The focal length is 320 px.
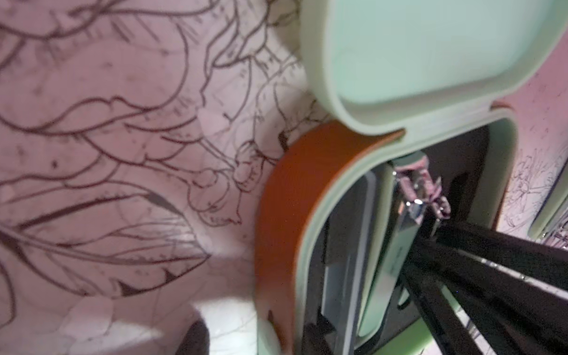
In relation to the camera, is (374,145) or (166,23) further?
(374,145)

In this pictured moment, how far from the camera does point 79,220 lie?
6.3 centimetres

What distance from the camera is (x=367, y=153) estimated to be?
7.9 cm

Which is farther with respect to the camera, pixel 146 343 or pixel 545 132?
pixel 545 132

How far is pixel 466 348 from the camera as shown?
124mm

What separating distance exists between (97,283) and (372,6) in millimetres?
84

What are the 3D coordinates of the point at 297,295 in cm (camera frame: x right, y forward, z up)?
(0.3, 8.2, -2.8)

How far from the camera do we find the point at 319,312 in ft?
0.359

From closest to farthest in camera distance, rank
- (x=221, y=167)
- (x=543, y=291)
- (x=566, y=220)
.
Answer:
(x=221, y=167) → (x=543, y=291) → (x=566, y=220)

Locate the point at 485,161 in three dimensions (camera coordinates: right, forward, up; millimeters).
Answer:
(78, 132, 6)

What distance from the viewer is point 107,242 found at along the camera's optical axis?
0.068 m

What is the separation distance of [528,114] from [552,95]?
2.4 centimetres

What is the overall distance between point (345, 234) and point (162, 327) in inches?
2.26

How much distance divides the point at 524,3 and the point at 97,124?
10.7 centimetres

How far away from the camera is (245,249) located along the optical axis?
9.4 cm

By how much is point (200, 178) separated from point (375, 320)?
97 millimetres

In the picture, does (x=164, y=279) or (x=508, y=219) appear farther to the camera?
(x=508, y=219)

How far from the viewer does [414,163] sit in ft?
0.319

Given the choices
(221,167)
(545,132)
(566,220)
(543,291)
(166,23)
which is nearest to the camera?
(166,23)

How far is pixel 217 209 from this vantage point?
0.083 m

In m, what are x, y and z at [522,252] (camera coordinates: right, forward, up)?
(0.083, 0.122, -0.024)

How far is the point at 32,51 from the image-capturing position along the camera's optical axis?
48 millimetres
